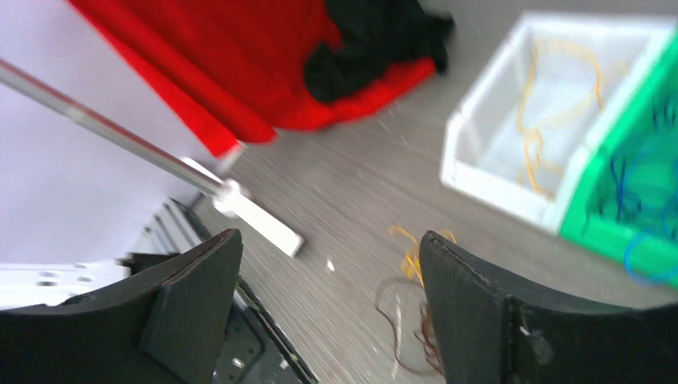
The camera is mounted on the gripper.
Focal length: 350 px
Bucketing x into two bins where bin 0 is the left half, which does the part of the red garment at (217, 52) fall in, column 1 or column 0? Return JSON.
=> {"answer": "column 0"}
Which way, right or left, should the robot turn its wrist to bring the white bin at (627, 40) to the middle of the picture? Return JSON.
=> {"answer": "right"}
